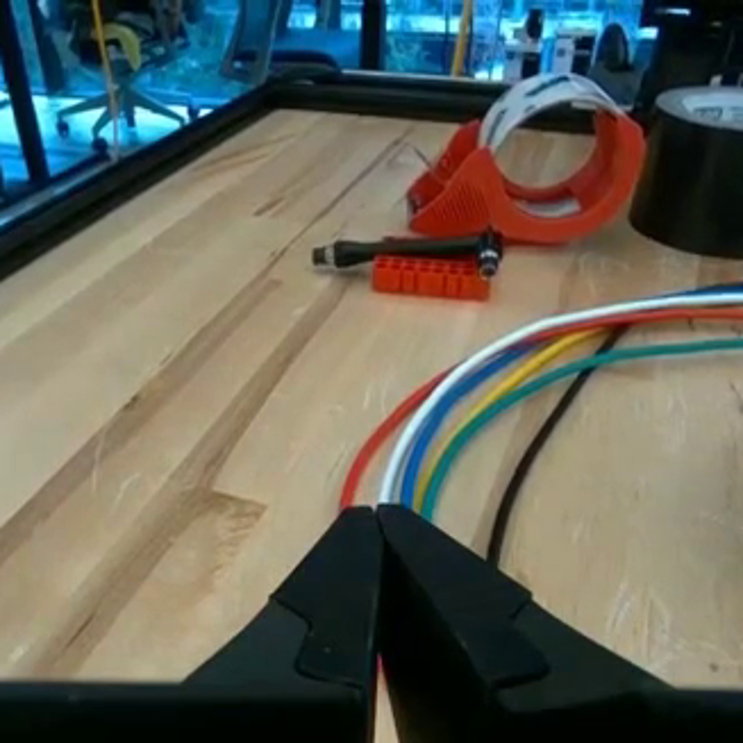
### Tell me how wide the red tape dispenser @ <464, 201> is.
Looks like 4.6 inches.

